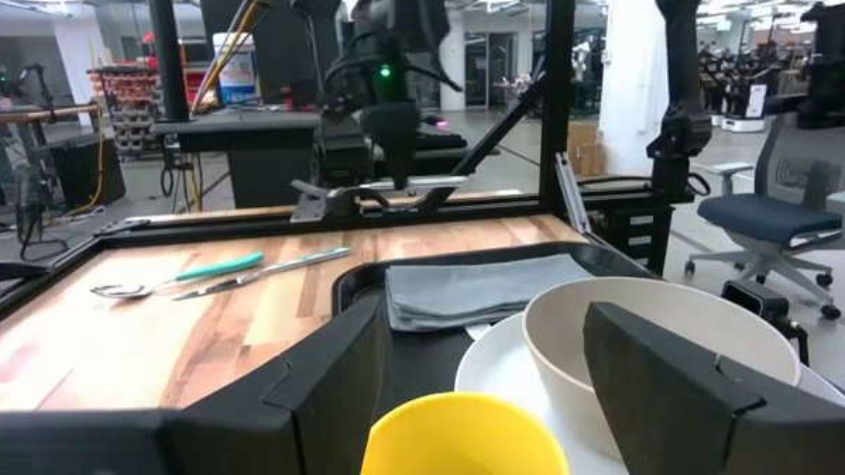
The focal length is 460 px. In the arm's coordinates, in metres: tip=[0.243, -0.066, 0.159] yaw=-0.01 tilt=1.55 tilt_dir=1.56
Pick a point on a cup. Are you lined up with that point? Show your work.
Cup: pixel (460, 437)
Spot straight below the gripper: below the picture
Gap right in the picture ≈ -0.004 m
Gap up in the picture ≈ 0.092 m
Picture right, in the arm's axes = (cos(yaw), sin(yaw)) = (cos(-0.01), sin(-0.01)) = (1.000, -0.010)
Picture up, in the arm's axes = (-sin(yaw), cos(yaw)) = (0.010, 1.000)
Move = gap right * picture right + gap up * picture up = -0.004 * (1.000, -0.010) + 0.092 * (0.010, 1.000) = (-0.003, 0.092) m
Target = tip + move = (0.243, -0.066) + (-0.003, 0.092) = (0.240, 0.026) m
Length of the move = sqrt((-0.003)^2 + 0.092^2) = 0.092 m
Lined up (within 0.02 m)? 0.092 >= 0.02, so no
